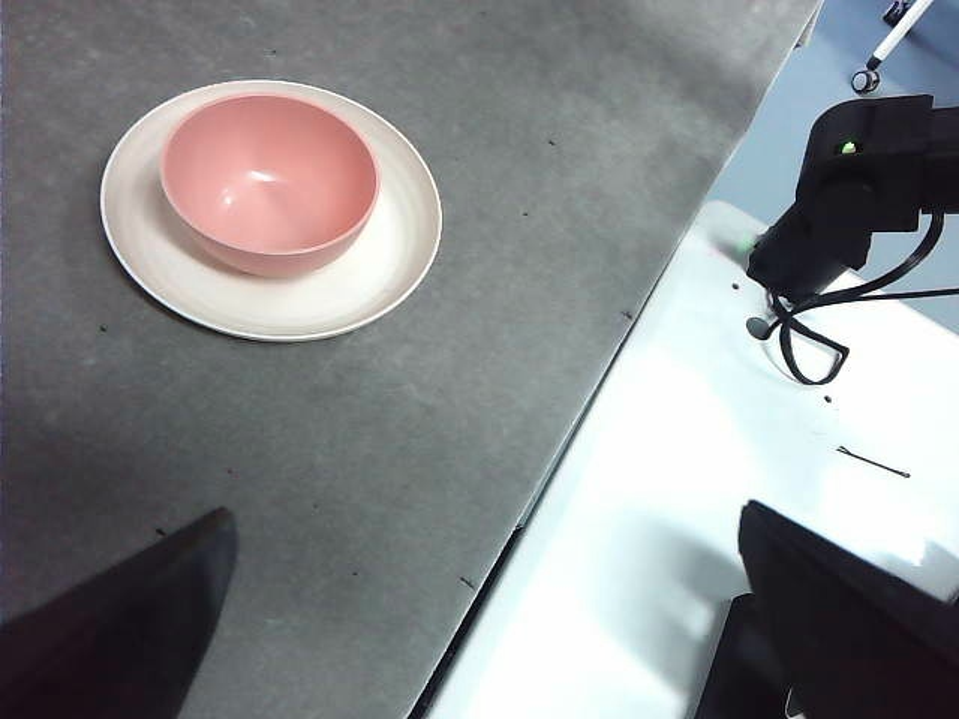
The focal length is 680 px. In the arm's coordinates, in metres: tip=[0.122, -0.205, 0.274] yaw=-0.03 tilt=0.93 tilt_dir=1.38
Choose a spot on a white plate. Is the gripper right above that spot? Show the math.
White plate: pixel (324, 303)
Spot straight below the gripper: (389, 688)
Gap right in the picture: about -0.057 m
Gap up in the picture: about 0.209 m
Picture right, in the arm's axes = (cos(yaw), sin(yaw)) = (cos(-0.03), sin(-0.03)) = (1.000, -0.030)
Picture up, in the arm's axes = (-sin(yaw), cos(yaw)) = (0.030, 1.000)
Move = gap right * picture right + gap up * picture up = -0.057 * (1.000, -0.030) + 0.209 * (0.030, 1.000) = (-0.051, 0.211) m
Goal = tip + move = (0.122, -0.205) + (-0.051, 0.211) = (0.071, 0.006) m
Length of the move = sqrt((-0.051)^2 + 0.211^2) = 0.217 m
Lined up (within 0.02 m)? 0.217 >= 0.02, so no
